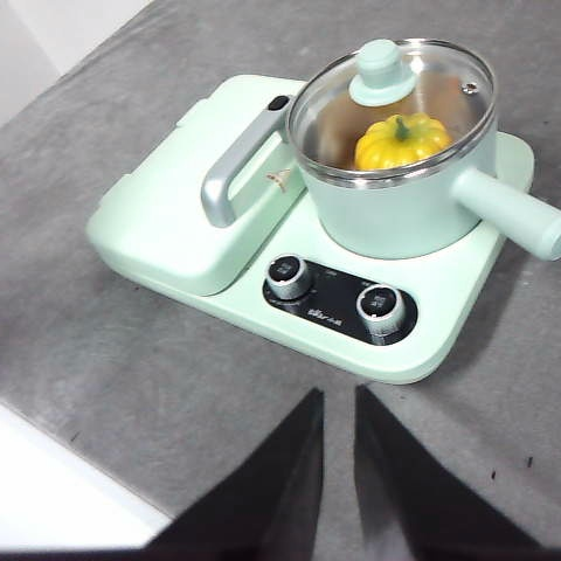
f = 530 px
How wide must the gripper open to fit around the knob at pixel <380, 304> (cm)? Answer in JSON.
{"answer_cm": 3.1}
